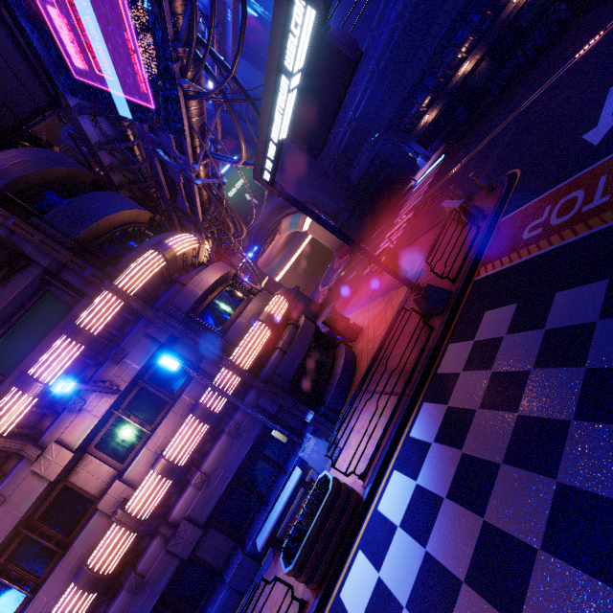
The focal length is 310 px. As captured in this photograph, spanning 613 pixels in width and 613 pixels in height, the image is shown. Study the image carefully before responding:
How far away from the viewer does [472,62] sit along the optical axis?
77.4ft

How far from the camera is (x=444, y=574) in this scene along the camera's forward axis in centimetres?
484

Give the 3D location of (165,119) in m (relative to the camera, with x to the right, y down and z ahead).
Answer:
(-4.98, -6.60, 10.80)

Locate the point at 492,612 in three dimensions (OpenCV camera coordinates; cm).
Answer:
(243, 399, 399)

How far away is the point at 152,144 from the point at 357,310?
13834mm

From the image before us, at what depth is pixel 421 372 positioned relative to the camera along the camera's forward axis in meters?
8.59

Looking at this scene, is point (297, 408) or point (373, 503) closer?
point (373, 503)

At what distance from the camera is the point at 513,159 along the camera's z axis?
12.5 m

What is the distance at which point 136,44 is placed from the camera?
8469 mm

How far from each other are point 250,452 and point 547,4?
31.5 meters

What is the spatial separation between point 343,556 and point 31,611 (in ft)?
29.9

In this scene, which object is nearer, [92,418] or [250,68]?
[92,418]

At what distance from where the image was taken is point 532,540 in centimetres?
409

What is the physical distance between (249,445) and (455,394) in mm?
7244

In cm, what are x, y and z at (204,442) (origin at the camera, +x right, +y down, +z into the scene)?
(-351, 466, 1055)

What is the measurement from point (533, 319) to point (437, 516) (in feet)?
14.3

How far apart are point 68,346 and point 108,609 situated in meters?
7.86

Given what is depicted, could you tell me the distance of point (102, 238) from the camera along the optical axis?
39.0 ft

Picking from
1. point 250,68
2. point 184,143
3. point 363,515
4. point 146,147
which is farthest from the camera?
point 250,68

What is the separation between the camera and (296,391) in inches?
476

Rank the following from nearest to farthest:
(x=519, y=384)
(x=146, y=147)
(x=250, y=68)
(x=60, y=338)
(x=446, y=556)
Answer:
1. (x=446, y=556)
2. (x=519, y=384)
3. (x=60, y=338)
4. (x=146, y=147)
5. (x=250, y=68)

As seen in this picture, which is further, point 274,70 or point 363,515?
point 363,515

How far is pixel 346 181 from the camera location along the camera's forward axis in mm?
40938
